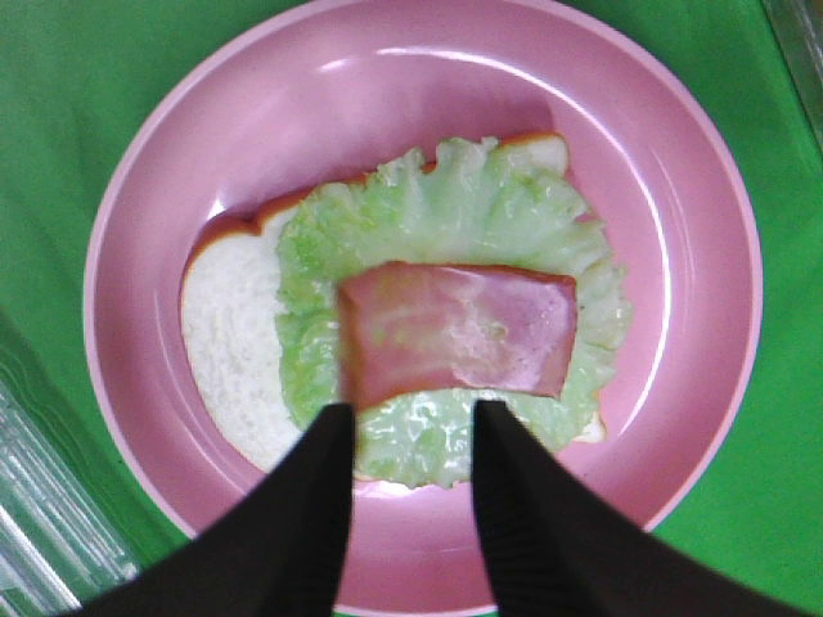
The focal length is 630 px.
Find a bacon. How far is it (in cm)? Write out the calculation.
Pixel: (425, 327)
Edges: (341, 336), (575, 326)
Apparent size = sqrt((575 - 341)^2 + (336 - 326)^2) = 234 px
True size ≈ 7.4 cm
Distance = focal length * true size / apparent size = 630 * 7.4 / 234 = 19.9 cm
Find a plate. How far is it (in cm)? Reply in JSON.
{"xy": [324, 93], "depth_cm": 19.6}
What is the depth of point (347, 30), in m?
0.182
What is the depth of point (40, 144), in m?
0.208
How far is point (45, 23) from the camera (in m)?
0.199
